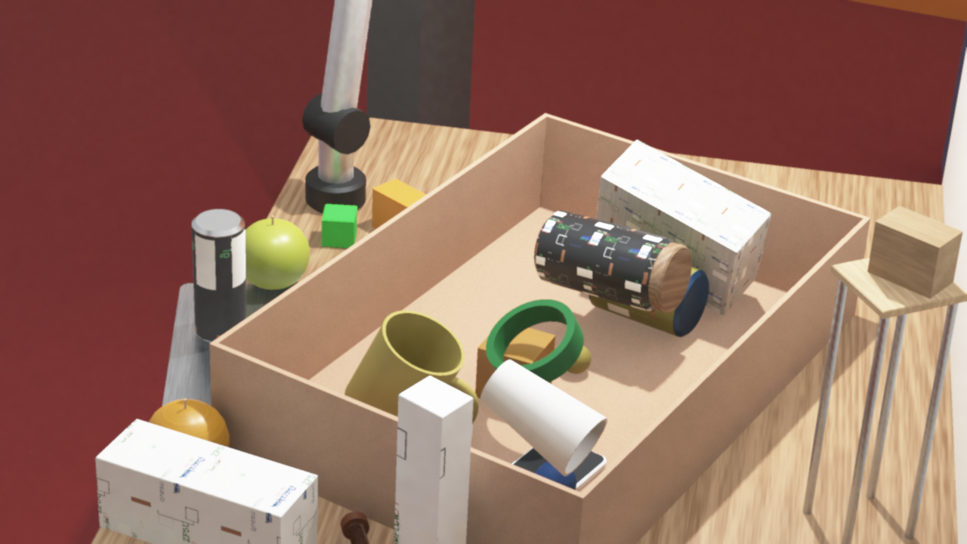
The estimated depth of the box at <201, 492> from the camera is 5.9 feet.
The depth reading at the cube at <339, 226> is 7.6 feet.
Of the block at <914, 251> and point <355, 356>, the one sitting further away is point <355, 356>.
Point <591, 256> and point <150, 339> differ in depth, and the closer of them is point <591, 256>.
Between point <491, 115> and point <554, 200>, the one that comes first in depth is point <554, 200>.
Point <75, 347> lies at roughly 11.7 feet from the camera.
